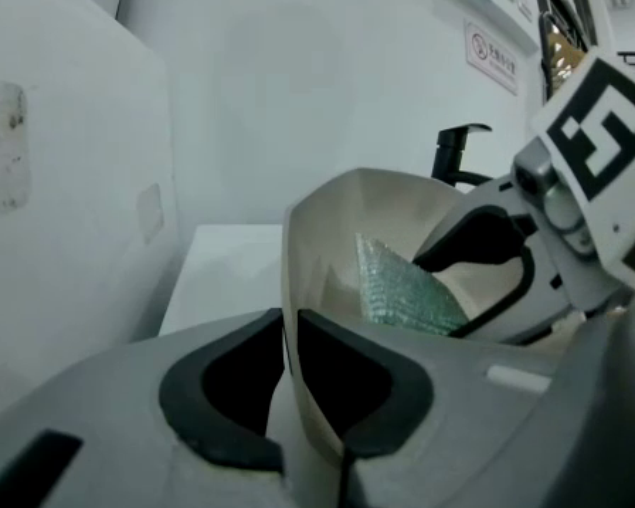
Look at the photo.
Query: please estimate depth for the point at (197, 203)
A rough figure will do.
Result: Approximately 28 cm
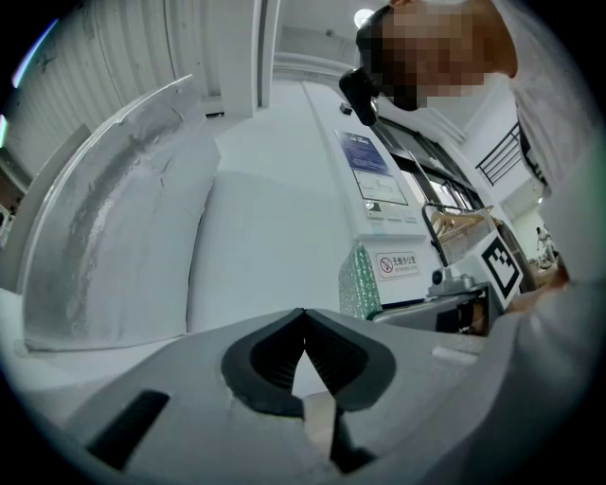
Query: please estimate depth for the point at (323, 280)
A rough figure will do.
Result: Approximately 47 cm
